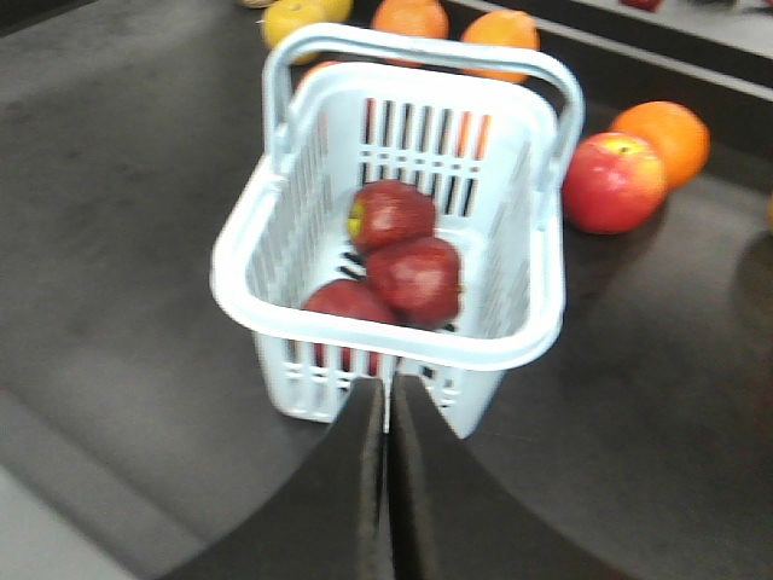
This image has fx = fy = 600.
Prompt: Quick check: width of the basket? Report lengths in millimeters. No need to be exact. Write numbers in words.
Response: one hundred ninety-eight millimetres

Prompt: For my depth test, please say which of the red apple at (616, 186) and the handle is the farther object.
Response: the red apple

